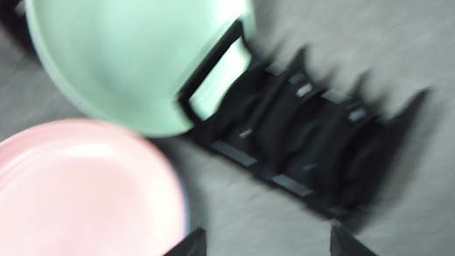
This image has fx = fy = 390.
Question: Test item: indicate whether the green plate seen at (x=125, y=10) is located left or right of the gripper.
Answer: left

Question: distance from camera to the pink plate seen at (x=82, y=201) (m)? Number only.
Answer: 0.359

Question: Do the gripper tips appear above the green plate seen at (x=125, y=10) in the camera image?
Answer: no

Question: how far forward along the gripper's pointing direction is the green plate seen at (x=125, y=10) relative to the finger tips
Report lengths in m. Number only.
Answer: 0.254

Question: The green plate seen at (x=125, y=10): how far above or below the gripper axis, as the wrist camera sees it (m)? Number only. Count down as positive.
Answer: -0.056

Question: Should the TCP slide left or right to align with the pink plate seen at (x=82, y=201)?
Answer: left

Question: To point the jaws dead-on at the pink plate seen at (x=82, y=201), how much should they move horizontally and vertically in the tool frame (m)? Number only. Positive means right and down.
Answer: (-0.167, 0.105)

